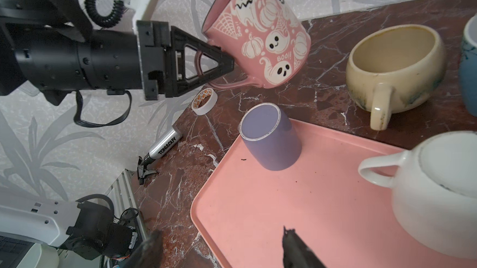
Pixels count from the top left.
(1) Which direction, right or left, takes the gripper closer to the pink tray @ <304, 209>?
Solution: right
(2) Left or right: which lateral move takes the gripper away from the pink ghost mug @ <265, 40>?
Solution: left
